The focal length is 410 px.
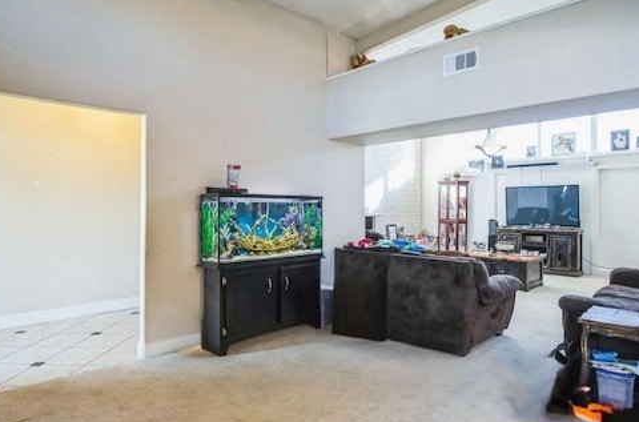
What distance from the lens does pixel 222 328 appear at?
11.4ft

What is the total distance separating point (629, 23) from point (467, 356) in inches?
104

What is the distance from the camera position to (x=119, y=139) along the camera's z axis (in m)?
5.08

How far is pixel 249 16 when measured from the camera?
4075mm

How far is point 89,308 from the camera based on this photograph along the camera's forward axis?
4.81 metres

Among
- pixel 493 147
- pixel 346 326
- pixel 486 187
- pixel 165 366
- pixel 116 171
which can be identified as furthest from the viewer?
pixel 486 187

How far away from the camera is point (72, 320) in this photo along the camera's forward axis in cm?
457

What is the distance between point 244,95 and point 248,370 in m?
2.52

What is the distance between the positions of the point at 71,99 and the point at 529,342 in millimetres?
4289

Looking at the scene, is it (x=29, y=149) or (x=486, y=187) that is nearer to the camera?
(x=29, y=149)

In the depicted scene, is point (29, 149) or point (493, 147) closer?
point (29, 149)

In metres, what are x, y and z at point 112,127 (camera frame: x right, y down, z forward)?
(-2.49, -1.01, 5.02)

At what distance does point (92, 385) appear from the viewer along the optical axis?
9.51 ft

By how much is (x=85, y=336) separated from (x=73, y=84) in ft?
7.78

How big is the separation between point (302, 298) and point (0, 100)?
11.9ft

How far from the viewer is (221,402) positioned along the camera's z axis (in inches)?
103

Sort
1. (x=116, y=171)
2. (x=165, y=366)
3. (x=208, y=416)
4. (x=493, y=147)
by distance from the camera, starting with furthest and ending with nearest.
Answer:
(x=493, y=147), (x=116, y=171), (x=165, y=366), (x=208, y=416)

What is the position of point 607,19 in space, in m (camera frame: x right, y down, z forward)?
(1.94, -1.29, 2.74)

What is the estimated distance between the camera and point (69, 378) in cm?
302

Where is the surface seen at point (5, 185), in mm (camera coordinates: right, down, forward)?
(-3201, -260, 4290)

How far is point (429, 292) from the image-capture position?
3589mm

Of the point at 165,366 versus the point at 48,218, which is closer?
the point at 165,366

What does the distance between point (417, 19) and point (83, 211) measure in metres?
4.39
